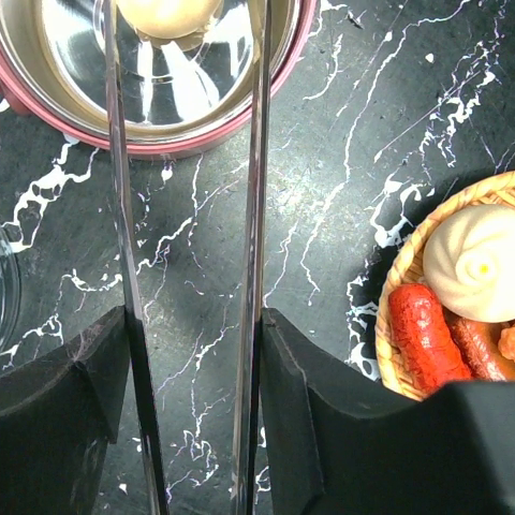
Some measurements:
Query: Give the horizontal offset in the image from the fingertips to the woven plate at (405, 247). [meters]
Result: 0.113 metres to the right
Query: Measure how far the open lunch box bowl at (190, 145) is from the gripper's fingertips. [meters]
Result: approximately 0.085 metres
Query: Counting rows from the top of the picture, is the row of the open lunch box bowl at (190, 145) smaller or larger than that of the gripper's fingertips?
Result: smaller
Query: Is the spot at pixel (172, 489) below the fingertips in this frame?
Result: yes
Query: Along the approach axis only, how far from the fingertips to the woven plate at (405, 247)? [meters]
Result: approximately 0.087 metres
